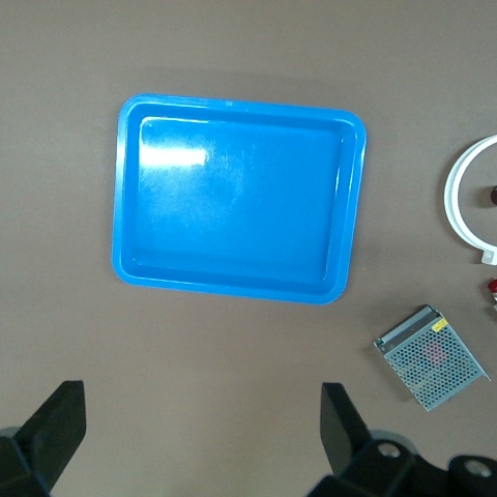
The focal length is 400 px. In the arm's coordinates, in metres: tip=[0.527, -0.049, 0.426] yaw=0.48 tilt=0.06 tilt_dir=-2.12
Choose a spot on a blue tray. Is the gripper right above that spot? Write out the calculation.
Blue tray: pixel (237, 192)
Where the gripper would land: (235, 260)
Error right in the picture ≈ 0.006 m
Error up in the picture ≈ 0.100 m
Picture right, in the arm's axes = (cos(yaw), sin(yaw)) = (cos(0.48), sin(0.48)) = (0.887, 0.462)
Picture up, in the arm's axes = (-sin(yaw), cos(yaw)) = (-0.462, 0.887)
Move = error right * picture right + error up * picture up = 0.006 * (0.887, 0.462) + 0.100 * (-0.462, 0.887) = (-0.041, 0.091) m
Target = tip + move = (0.527, -0.049) + (-0.041, 0.091) = (0.486, 0.042) m
Distance to move = sqrt((-0.041)^2 + 0.091^2) = 0.100 m
Lined up (within 0.02 m)? 0.100 >= 0.02, so no
